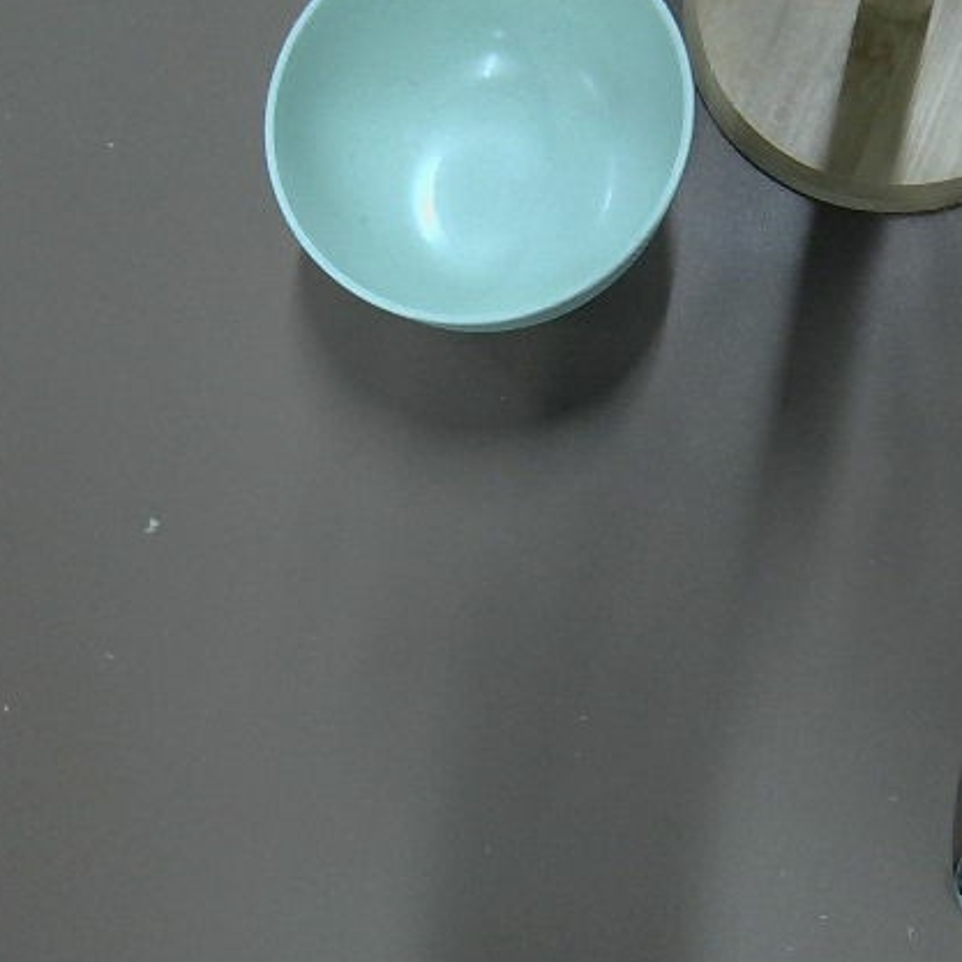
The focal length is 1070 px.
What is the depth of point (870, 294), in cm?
36.6
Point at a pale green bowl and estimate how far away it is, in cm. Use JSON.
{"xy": [481, 146], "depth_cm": 37.6}
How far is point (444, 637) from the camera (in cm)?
36.8
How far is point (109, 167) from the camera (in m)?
0.400
